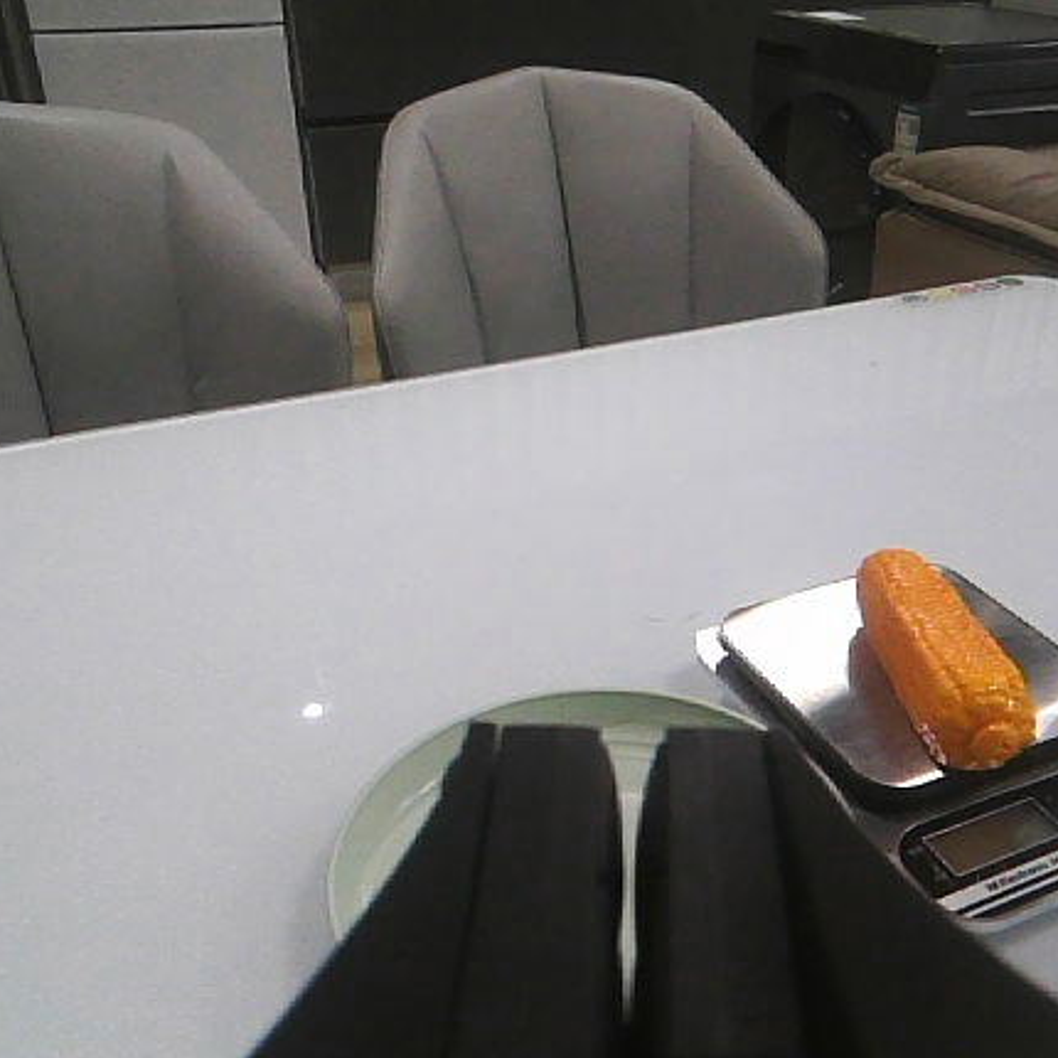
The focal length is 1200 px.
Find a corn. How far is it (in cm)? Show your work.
Location: (960, 687)
Edge pixels: (894, 685), (984, 629)
Span in pixels = sqrt((984 - 894)**2 + (685 - 629)**2) = 106 px
Physical span ~ 4.2 cm
Distance = focal length * physical span / span in pixels = 1200 * 4.2 / 106 = 47.5 cm
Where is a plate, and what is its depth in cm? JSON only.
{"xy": [633, 722], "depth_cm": 53.1}
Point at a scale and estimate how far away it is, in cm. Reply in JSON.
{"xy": [1014, 840], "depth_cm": 46.1}
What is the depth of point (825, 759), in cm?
48.9
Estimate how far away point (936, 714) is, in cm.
46.4
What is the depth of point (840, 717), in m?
0.504
